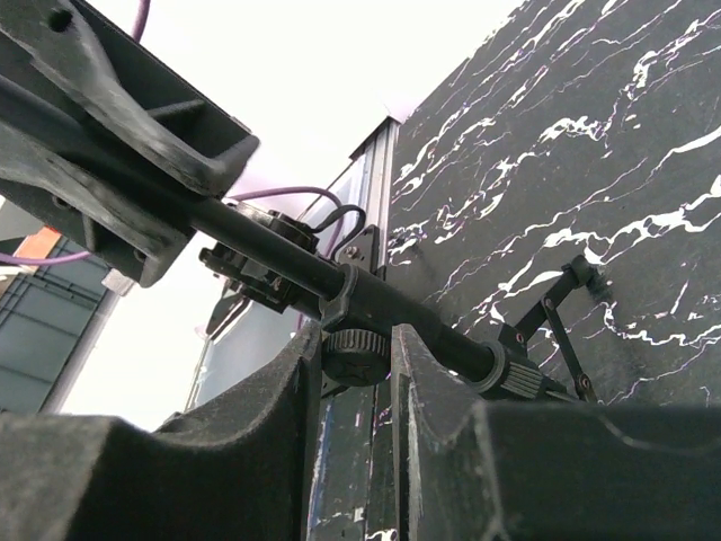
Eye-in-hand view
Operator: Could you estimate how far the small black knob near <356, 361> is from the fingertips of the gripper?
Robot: about 0.4 in
